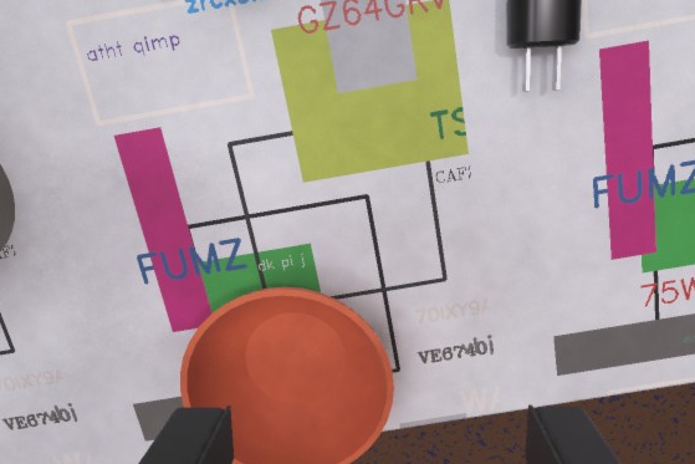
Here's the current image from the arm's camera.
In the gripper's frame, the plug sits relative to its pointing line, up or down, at 10.8 centimetres up.
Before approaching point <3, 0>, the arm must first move 15.7 centimetres to the left and 11.5 centimetres up.
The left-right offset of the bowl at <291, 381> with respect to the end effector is 4.4 centimetres to the left.
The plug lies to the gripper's right.
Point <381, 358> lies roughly 12.9 centimetres from the fingertips.
